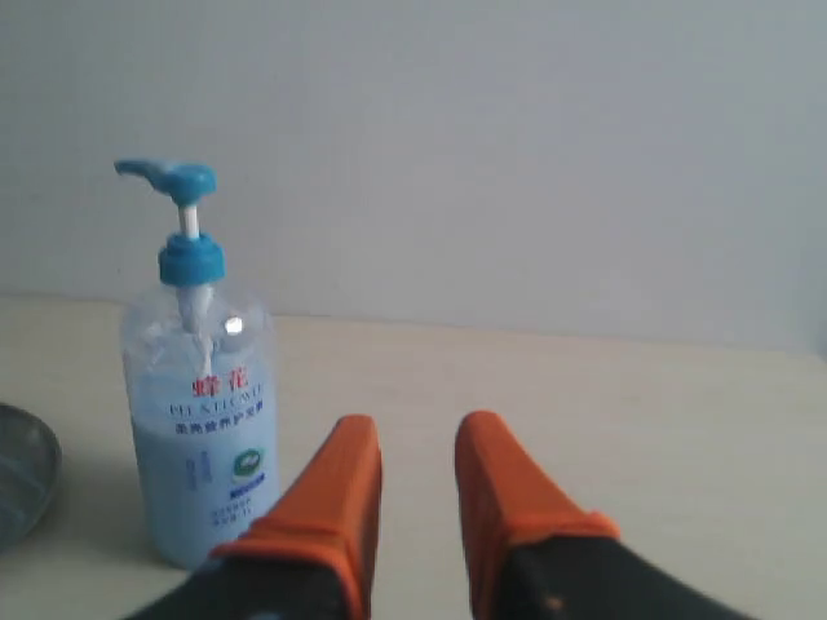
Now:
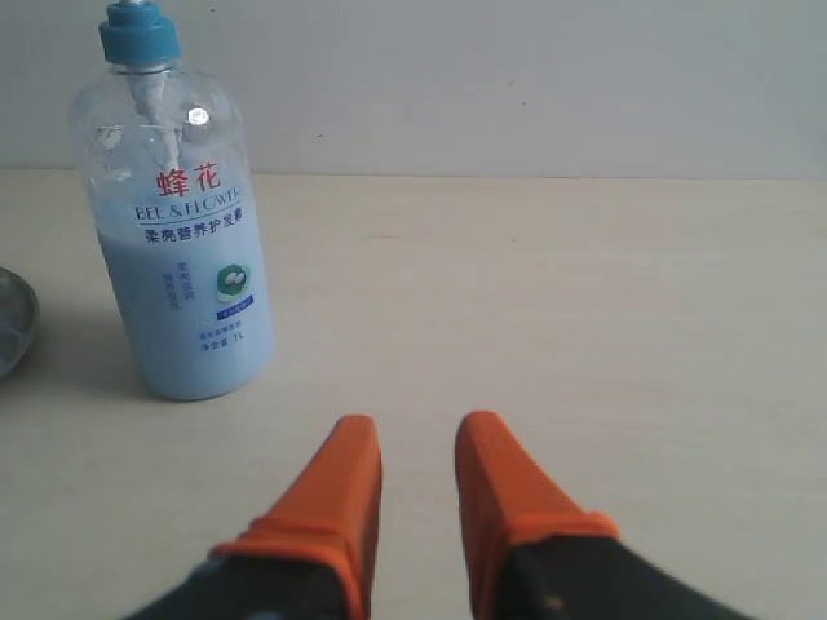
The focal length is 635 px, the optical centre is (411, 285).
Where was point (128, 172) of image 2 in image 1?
[168, 374]
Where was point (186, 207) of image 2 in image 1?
[215, 405]
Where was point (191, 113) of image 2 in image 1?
[228, 322]
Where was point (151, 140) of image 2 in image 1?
[192, 350]
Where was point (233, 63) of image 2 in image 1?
[259, 218]
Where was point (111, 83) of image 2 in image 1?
[163, 297]
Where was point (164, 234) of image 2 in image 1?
[193, 427]
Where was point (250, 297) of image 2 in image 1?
[261, 475]
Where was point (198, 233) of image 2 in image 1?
[222, 426]
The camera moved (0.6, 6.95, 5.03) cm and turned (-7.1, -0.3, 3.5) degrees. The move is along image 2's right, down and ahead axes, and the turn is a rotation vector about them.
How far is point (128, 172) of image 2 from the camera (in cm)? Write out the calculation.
Match in image 1: (168, 374)
Lens distortion: small
Without the rotation = (168, 374) rotated by (7.1, 0.3, -3.5) degrees = (178, 309)
Disparity in y = 309 - 172 = 137 px
Pixels from centre = 309 - 285 = 24 px
Depth = (focal length · move down - pixels from centre · move ahead) / disparity = (635 · 6.95 - 24 · 5.03) / 137 = (4413.25 - 120.72) / 137 = 4292.53 / 137 = 31.3 cm
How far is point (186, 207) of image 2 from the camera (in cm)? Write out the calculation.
Match in image 1: (215, 405)
Lens distortion: small
Without the rotation = (215, 405) rotated by (7.1, 0.3, -3.5) degrees = (227, 336)
Disparity in y = 336 - 207 = 129 px
Pixels from centre = 336 - 285 = 51 px
Depth = (focal length · move down - pixels from centre · move ahead) / disparity = (635 · 6.95 - 51 · 5.03) / 129 = (4413.25 - 256.53) / 129 = 4156.72 / 129 = 32.2 cm
